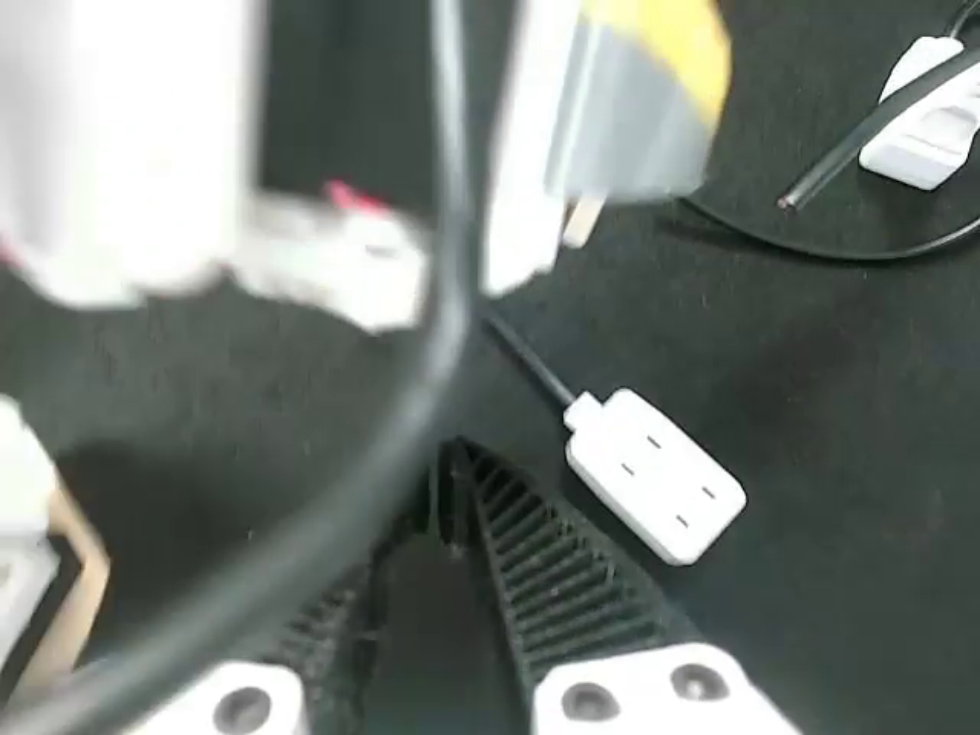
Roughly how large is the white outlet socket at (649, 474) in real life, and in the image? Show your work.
Actual size ≈ 5.8 cm
Edges: (571, 403), (718, 537)
Size in pixels = √((718 − 571)² + (537 − 403)²) = 199 px
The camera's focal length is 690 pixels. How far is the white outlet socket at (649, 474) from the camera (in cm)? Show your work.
Distance from the camera = focal length × actual size / size in pixels = 690 × 5.8 / 199 = 20.1 cm
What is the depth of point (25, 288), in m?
0.229
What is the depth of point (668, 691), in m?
0.076
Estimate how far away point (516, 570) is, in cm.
9.9
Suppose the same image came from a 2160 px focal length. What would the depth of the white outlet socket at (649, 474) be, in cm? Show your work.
Distance from the camera = focal length × actual size / size in pixels = 2160 × 5.8 / 199 = 63.0 cm
